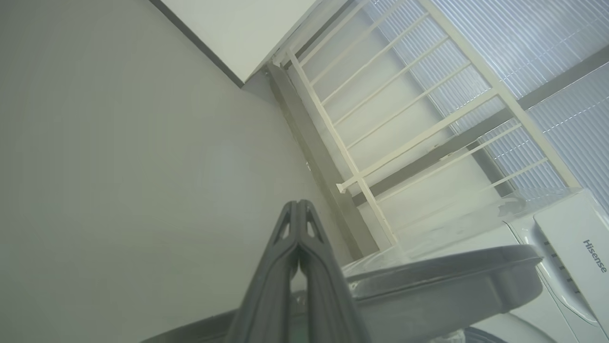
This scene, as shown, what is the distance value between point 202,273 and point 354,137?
3.541 ft

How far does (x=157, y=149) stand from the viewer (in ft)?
2.407

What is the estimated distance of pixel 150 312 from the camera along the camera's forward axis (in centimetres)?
49.7

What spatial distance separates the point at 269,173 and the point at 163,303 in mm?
649

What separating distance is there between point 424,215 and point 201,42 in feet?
5.047

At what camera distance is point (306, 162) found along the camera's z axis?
139.6 cm

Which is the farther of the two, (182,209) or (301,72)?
(301,72)

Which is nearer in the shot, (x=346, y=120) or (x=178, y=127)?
(x=178, y=127)

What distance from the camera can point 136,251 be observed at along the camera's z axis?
21.31 inches

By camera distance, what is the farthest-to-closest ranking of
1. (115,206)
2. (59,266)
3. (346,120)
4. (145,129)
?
1. (346,120)
2. (145,129)
3. (115,206)
4. (59,266)

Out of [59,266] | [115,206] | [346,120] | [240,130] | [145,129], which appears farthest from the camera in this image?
[346,120]

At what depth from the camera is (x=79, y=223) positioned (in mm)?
489

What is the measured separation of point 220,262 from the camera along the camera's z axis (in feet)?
2.238

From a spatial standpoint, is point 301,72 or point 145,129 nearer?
point 145,129

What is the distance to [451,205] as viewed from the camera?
1.151 m

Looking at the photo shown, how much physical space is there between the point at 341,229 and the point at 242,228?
0.532 m

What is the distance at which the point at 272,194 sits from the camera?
1.016 metres

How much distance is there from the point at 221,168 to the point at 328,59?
3.501 ft

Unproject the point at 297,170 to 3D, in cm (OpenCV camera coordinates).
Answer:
(-4.3, 1.6, 128.7)

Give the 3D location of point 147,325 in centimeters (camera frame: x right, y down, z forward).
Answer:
(-34.0, 33.9, 48.2)

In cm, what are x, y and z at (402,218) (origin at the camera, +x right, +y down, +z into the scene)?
(52.5, 27.5, 124.9)

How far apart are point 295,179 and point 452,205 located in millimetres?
795

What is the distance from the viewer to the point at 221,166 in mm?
898
